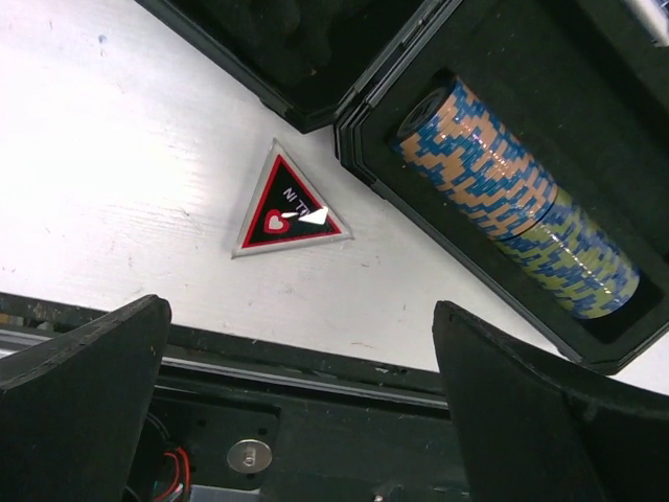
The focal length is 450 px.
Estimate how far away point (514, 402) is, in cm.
8.7
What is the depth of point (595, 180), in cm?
23.4
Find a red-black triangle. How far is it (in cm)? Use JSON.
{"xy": [287, 198], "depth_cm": 25.2}
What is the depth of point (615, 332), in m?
0.251
